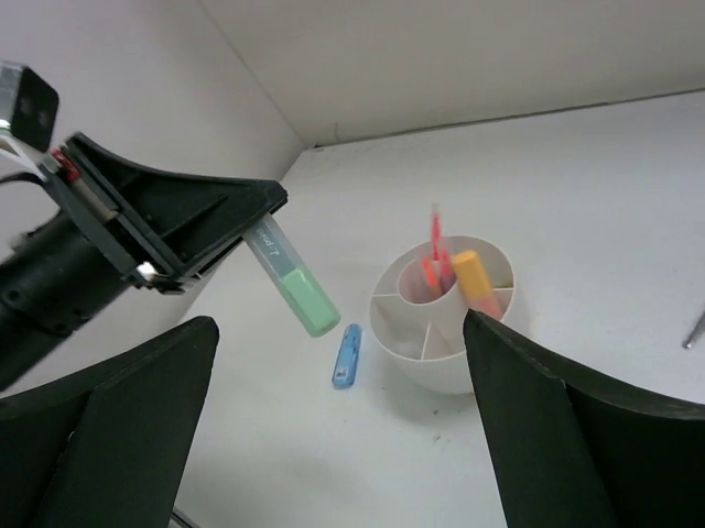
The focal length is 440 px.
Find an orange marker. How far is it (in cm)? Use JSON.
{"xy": [474, 281], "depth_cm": 36.7}
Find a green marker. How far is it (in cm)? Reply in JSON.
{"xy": [304, 296], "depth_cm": 28.1}
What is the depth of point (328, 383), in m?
0.531
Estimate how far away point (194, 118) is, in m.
0.825
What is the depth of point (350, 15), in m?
0.706
